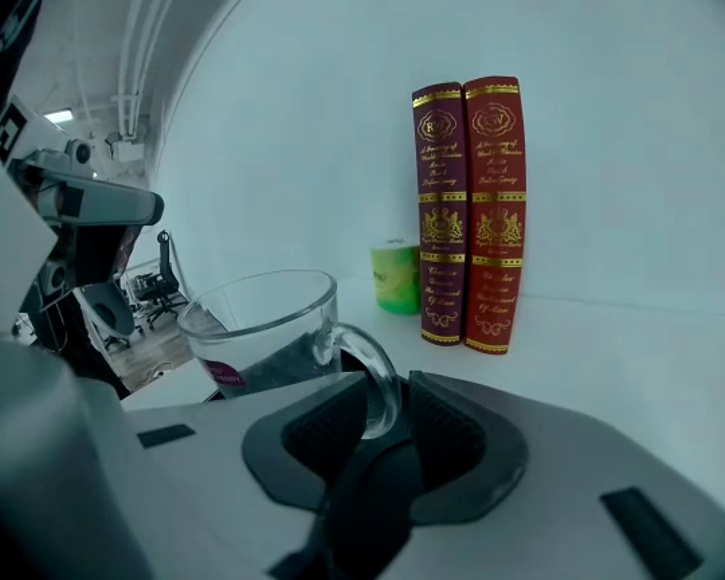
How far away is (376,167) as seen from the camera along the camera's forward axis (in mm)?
359

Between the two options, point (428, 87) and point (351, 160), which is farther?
point (351, 160)

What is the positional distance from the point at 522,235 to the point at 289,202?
0.57m

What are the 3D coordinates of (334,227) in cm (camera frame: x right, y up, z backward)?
(-6.9, 15.1, -48.1)

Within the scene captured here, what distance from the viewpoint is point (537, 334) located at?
205mm

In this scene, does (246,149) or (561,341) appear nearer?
(561,341)

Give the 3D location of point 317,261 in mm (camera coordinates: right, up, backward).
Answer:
(-127, 80, -563)

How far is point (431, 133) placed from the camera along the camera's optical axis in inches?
5.68

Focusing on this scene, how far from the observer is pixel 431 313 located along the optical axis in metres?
0.22

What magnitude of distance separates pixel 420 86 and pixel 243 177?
2.188ft

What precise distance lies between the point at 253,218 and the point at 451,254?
2.417ft

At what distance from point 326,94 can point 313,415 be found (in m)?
0.56

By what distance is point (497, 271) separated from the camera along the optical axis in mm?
162

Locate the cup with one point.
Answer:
(261, 330)

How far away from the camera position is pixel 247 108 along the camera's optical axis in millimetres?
506

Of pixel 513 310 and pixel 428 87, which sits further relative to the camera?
pixel 513 310

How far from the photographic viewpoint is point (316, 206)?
488 millimetres

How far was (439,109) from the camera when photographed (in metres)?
0.13
